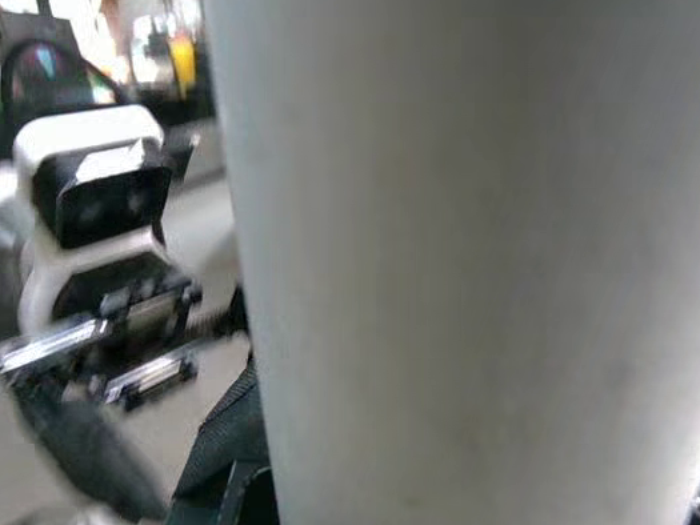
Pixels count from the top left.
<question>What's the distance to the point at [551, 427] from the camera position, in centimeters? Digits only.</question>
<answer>5.0</answer>
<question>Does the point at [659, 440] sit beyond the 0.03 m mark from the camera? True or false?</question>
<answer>true</answer>
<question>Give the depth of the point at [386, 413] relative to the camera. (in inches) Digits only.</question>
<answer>2.1</answer>
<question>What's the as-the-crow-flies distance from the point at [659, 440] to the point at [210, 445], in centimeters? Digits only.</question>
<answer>5.1</answer>
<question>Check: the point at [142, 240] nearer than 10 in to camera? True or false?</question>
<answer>true</answer>
